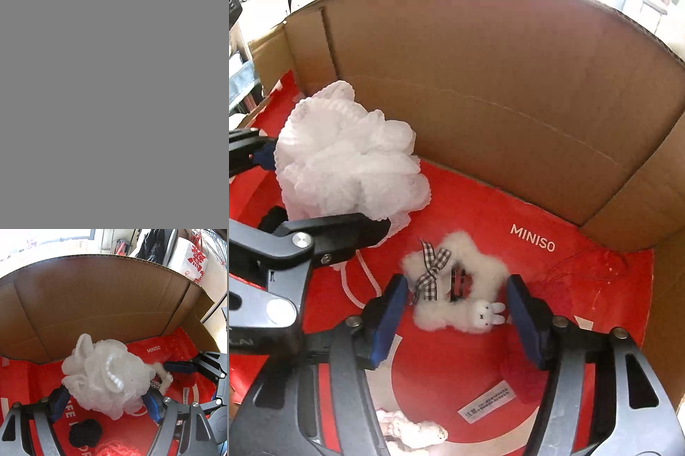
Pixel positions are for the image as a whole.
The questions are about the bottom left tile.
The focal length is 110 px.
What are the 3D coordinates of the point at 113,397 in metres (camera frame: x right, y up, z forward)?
(0.000, -0.043, 0.077)

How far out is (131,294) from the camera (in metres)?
0.102

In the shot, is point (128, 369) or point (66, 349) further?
point (66, 349)

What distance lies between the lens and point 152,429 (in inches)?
4.23

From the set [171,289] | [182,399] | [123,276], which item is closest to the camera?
[123,276]

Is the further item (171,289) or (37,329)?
(171,289)

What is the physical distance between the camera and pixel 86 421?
0.288ft

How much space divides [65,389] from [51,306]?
0.076 meters

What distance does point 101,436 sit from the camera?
3.76 inches

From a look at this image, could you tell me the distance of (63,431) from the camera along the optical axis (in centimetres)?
8.8

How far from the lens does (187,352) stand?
0.208 m

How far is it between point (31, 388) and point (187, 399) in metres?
0.254

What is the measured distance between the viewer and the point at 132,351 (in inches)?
7.16

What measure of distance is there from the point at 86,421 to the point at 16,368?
4.42 inches

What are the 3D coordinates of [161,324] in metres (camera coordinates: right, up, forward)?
(0.085, 0.034, 0.176)

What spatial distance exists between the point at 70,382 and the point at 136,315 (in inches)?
4.30

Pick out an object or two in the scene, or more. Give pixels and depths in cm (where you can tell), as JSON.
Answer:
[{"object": "white mesh bath pouf", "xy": [105, 377]}, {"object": "crinkly red mass", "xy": [116, 448]}, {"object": "black fuzzy ball", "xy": [85, 433], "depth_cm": 7.6}, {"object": "big brown cardboard box", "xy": [98, 298], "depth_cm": 9.3}]

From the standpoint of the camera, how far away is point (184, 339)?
0.707ft
